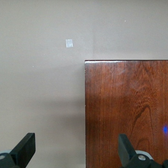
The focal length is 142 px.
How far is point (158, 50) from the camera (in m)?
0.548
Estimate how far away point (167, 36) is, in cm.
54.3
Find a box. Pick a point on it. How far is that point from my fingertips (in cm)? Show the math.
Where the fingertips would meet: pixel (77, 136), depth: about 16.4 cm
Box: pixel (132, 111), depth: about 35.6 cm
Forward = object depth - fingertip depth = 35.6 - 16.4 = 19.2 cm
Right of the fingertips: about 12.8 cm
Down from the fingertips: about 0.9 cm
Distance = sqrt(forward^2 + right^2 + down^2) = sqrt(19.2^2 + 12.8^2 + 0.9^2) = 23.1 cm
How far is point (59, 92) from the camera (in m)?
0.561
